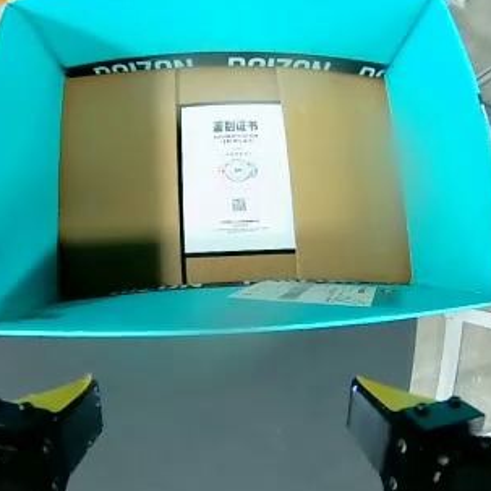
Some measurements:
What's the white printed sheet's width (inches)? Round it.
=> 4
Find the depth of the white printed sheet. In inches, please. Round it.
=> 14
